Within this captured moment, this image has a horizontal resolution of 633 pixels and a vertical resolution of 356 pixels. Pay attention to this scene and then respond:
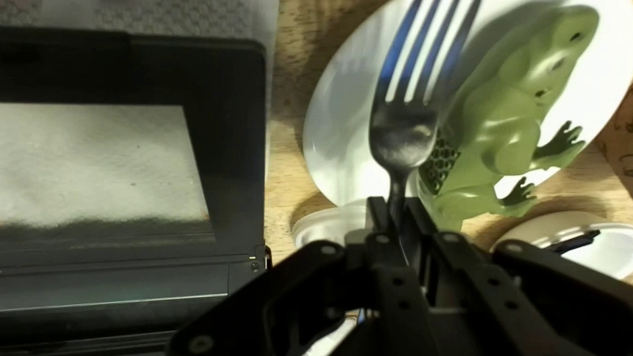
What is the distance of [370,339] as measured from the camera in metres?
0.086

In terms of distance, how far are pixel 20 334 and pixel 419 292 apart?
0.346 meters

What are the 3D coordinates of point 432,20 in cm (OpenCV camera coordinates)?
(4.0, -5.4, 13.2)

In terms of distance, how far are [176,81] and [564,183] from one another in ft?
0.952

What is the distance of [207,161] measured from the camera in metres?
0.159

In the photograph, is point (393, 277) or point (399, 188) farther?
point (399, 188)

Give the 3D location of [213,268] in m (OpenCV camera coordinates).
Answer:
(-0.069, 0.061, 0.260)

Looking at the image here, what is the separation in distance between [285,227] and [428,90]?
0.176m

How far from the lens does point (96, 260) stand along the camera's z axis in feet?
0.789

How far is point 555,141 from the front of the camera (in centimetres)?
18.6

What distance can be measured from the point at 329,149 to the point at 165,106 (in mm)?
97

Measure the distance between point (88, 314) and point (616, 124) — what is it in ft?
1.285

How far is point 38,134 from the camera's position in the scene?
191 mm

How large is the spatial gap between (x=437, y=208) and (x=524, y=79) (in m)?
0.084

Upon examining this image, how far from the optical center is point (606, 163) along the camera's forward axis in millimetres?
280

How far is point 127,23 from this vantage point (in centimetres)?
15.6

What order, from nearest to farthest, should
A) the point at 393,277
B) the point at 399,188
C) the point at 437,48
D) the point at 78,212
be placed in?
the point at 393,277
the point at 437,48
the point at 399,188
the point at 78,212

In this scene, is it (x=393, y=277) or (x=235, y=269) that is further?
(x=235, y=269)

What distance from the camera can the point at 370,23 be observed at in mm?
160

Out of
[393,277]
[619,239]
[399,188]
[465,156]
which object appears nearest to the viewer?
[393,277]

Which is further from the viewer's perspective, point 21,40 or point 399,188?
point 399,188

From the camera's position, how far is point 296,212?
10.88 inches

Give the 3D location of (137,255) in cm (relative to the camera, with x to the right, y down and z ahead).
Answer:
(-10.9, 4.8, 24.0)
